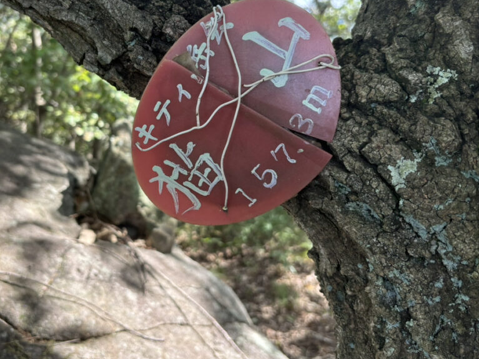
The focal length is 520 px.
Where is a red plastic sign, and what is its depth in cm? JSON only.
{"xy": [238, 113], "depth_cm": 35.6}
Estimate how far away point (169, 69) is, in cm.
37.4
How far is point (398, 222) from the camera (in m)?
0.357
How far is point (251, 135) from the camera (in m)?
0.358
